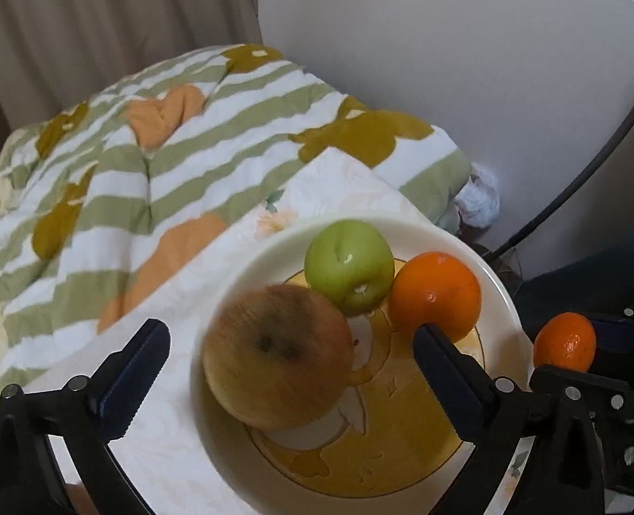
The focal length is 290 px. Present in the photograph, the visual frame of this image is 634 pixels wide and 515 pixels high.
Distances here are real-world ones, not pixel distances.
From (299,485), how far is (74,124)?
1.011 meters

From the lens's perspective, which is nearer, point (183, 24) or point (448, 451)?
point (448, 451)

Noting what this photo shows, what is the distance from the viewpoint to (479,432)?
0.059 meters

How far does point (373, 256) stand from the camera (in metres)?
0.153

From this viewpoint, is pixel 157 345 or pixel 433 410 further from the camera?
pixel 433 410

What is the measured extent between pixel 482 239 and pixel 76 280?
36.04 inches

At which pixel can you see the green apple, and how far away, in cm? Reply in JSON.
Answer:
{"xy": [349, 267], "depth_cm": 14.8}

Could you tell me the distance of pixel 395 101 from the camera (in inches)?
27.09

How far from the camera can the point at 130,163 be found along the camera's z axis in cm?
45.2

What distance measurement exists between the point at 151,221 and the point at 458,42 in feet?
2.353

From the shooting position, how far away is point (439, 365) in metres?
0.088

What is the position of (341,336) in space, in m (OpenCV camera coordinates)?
(0.011, 0.034, 0.120)

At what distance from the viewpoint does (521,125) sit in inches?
17.51

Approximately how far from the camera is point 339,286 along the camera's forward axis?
0.493 feet

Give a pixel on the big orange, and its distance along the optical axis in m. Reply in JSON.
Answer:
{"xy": [435, 295], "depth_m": 0.144}

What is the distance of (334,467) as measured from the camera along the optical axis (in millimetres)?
135

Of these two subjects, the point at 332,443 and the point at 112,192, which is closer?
the point at 332,443

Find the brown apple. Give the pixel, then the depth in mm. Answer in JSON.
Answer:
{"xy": [279, 358], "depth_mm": 108}

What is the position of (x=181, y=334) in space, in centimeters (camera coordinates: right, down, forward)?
(-9.1, 5.4, 17.5)

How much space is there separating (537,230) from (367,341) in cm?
64.1
